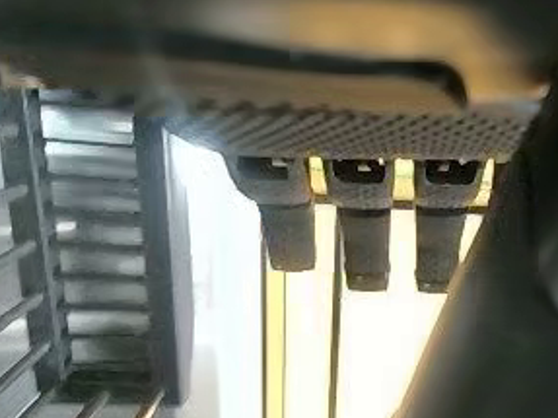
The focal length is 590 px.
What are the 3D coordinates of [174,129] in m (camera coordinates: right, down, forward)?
(-0.015, -0.011, 0.103)

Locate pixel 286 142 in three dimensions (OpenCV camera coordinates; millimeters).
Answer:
(2, -10, 99)

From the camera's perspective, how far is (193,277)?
436 mm

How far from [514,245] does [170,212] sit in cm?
37.6

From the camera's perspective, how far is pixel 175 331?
1.419 feet

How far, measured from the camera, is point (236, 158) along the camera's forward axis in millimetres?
124

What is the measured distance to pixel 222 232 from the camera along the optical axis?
43.8cm

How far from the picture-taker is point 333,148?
99mm

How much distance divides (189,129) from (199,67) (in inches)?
1.56

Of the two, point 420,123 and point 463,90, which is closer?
point 463,90

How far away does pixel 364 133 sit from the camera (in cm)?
8.8

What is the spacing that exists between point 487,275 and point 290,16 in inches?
1.04

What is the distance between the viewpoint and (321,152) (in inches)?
3.99

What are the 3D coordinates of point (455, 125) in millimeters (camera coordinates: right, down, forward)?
(25, -12, 84)

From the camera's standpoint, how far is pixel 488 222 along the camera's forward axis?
54mm

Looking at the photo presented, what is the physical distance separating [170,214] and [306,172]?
28.9 centimetres

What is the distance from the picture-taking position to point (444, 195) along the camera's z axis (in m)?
0.142
